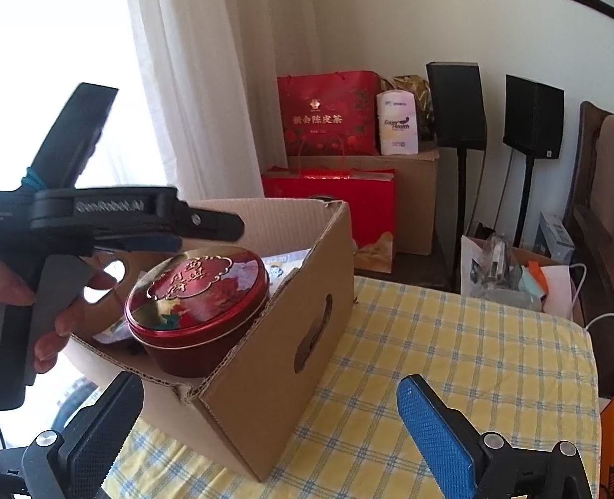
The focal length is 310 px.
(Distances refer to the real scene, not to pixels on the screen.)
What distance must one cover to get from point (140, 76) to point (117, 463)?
496 mm

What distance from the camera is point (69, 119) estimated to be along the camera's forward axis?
0.396ft

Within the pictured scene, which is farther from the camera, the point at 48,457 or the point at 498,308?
the point at 498,308

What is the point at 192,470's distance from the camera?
0.664 ft

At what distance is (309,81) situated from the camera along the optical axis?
65.1 cm

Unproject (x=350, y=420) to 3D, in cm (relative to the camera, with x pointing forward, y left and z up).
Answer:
(24.5, -4.4, -15.2)

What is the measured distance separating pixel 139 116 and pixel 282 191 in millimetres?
390

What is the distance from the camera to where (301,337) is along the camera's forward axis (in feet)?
0.741

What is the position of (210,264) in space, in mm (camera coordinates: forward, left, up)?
(218, 71, -11)

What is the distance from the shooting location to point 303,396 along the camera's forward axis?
0.818ft

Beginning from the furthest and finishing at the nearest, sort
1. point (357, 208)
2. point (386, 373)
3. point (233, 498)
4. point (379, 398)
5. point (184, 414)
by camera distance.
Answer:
1. point (357, 208)
2. point (386, 373)
3. point (379, 398)
4. point (233, 498)
5. point (184, 414)

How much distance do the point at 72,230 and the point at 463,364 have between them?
35.1cm

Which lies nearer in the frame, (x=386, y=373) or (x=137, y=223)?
(x=137, y=223)

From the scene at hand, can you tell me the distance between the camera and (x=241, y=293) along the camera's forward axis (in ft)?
0.616

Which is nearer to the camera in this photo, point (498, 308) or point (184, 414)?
point (184, 414)

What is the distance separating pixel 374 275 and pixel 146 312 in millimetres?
615

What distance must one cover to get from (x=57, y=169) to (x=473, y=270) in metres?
0.731

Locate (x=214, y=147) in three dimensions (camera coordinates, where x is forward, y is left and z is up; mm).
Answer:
(539, 168, 196)

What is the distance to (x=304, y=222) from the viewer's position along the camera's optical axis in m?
0.351

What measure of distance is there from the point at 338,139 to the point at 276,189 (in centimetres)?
19.2

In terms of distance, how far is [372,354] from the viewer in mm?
310

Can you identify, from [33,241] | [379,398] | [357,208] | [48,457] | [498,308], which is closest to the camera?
[48,457]

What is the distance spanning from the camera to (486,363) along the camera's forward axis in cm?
27.6
